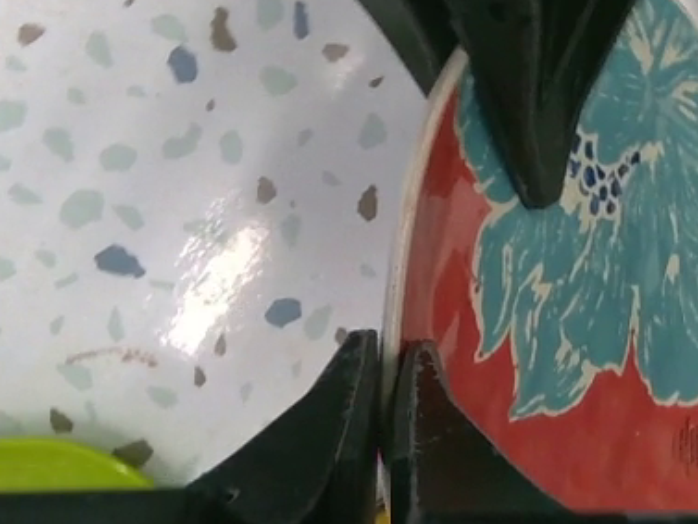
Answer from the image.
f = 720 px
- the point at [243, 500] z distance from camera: 7.3cm
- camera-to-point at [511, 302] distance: 18.1cm
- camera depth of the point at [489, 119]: 16.1cm
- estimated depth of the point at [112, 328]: 32.6cm
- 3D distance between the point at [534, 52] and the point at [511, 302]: 6.7cm
